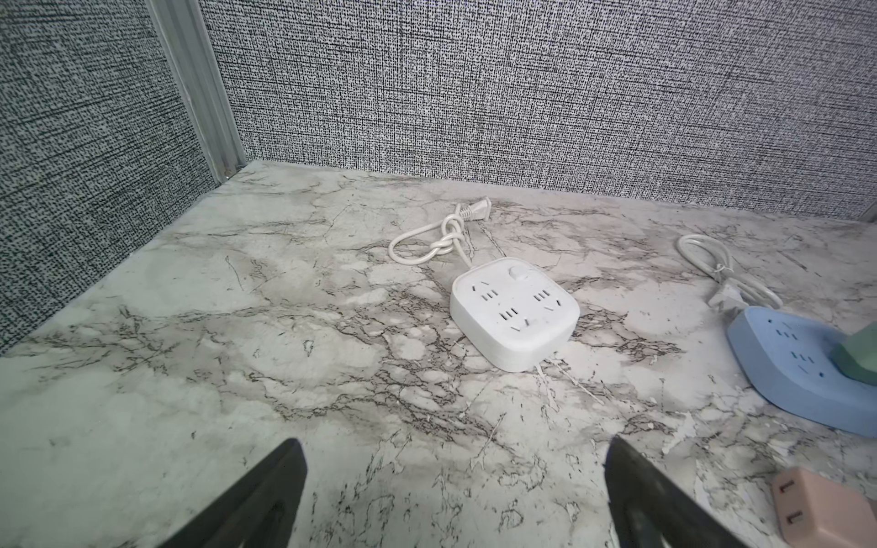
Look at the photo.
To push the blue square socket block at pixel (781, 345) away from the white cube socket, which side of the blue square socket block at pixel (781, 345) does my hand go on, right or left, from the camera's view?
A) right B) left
B) left

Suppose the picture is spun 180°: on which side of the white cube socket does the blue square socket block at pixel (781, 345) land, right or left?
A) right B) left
B) left

